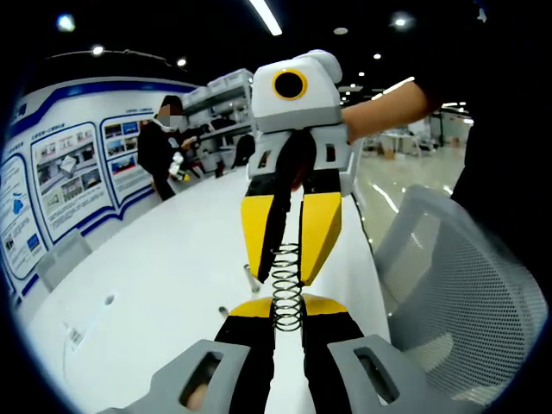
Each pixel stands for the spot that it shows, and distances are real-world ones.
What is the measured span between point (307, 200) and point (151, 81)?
3260mm

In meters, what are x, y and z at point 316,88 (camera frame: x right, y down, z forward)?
(0.028, -0.098, 0.119)

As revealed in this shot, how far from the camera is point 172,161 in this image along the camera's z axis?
4.121ft

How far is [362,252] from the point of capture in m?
0.351

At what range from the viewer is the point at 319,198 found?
0.096 meters

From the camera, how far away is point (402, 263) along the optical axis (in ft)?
0.884

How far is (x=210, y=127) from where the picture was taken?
82.60 inches

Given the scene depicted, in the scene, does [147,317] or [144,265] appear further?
[144,265]

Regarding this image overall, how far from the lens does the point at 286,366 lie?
0.170 metres

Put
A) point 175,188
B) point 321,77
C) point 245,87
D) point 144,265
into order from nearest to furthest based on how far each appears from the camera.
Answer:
point 321,77, point 144,265, point 175,188, point 245,87

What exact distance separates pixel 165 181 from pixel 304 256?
1.532 metres

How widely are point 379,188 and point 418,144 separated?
2767 millimetres

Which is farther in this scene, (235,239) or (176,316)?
(235,239)

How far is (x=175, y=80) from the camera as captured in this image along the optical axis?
2.205 metres

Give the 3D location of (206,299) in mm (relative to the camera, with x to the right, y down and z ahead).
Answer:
(-142, 167, 298)

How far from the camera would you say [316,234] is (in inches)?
3.43
